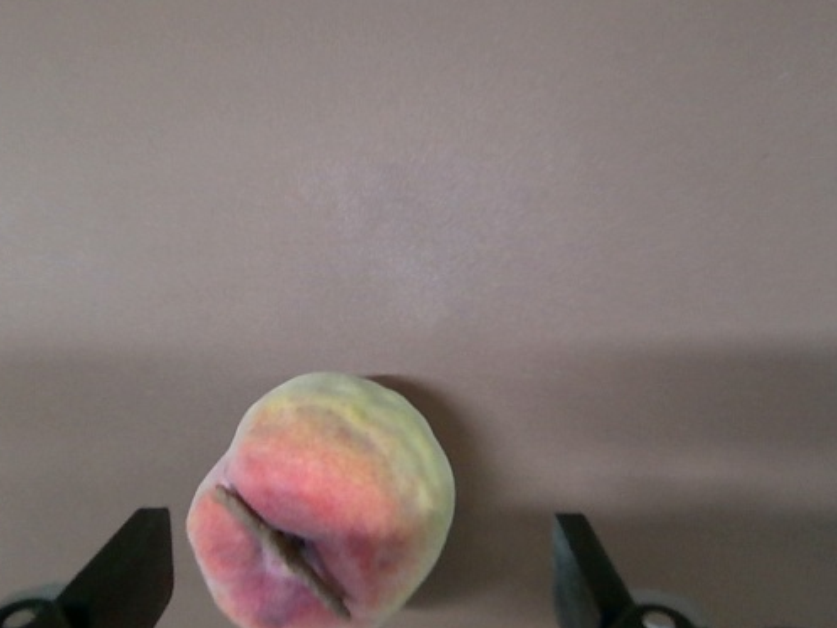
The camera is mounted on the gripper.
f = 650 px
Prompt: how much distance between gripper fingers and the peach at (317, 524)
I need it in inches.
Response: Approximately 0.7 in.

